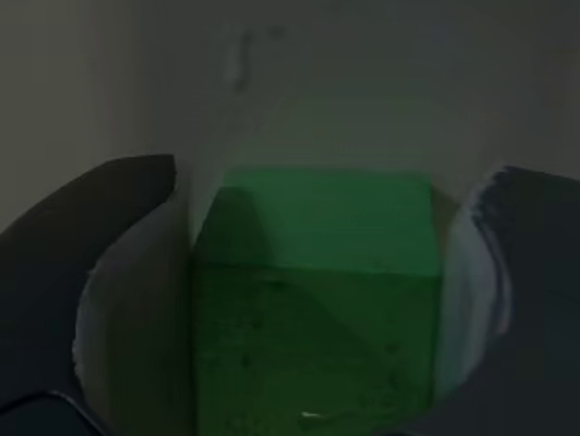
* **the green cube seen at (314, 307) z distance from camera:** 10.7 centimeters
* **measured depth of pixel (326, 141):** 14.5 centimeters
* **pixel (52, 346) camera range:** 7.5 centimeters
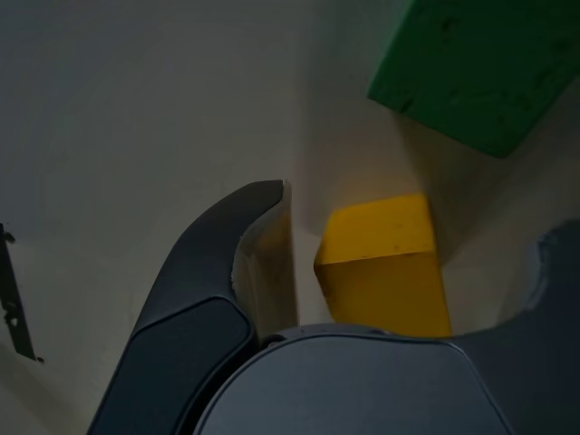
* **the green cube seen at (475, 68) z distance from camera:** 8.7 centimeters
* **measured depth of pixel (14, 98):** 17.2 centimeters
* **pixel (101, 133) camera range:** 16.8 centimeters
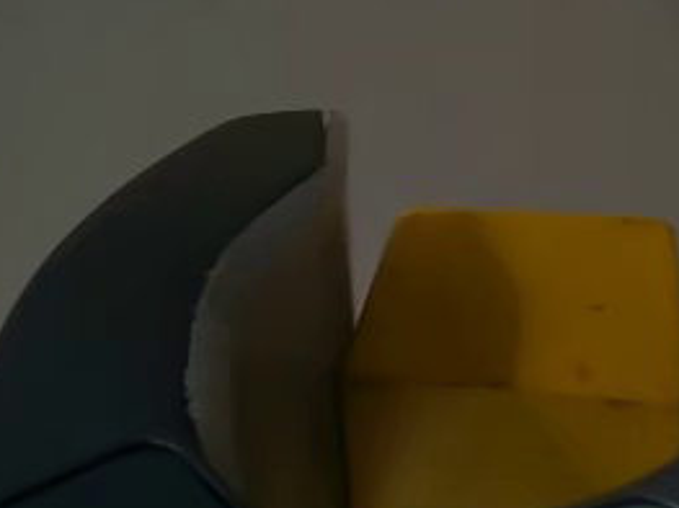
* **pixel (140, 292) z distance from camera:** 9.1 centimeters
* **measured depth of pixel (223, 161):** 10.6 centimeters
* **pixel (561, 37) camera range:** 20.3 centimeters
